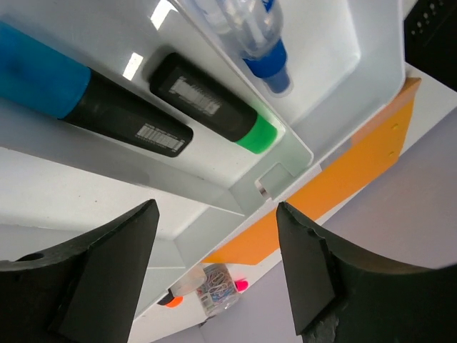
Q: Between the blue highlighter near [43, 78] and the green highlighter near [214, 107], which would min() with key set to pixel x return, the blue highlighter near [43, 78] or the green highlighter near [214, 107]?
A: the blue highlighter
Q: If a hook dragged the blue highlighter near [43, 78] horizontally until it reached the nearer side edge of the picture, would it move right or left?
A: left
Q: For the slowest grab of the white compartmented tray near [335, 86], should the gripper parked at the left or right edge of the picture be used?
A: left
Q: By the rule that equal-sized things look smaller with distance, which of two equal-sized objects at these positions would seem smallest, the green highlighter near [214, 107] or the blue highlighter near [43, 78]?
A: the green highlighter
